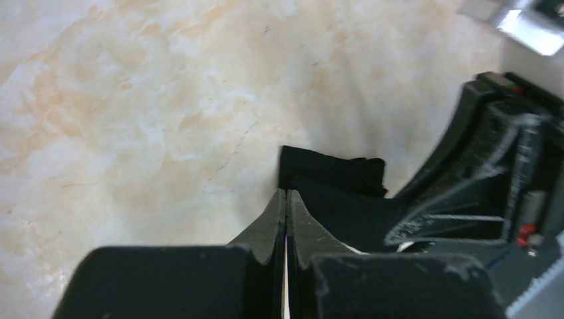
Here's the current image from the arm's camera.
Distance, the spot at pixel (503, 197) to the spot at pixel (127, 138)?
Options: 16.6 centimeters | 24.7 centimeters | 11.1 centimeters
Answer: 24.7 centimeters
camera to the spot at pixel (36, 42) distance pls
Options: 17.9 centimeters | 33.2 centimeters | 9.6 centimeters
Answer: 17.9 centimeters
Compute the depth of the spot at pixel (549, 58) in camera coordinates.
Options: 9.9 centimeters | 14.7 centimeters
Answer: 14.7 centimeters
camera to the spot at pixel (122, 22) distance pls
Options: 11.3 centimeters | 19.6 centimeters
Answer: 19.6 centimeters
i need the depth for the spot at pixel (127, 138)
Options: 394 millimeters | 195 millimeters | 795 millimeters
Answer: 195 millimeters
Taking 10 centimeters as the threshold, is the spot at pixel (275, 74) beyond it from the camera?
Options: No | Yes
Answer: Yes
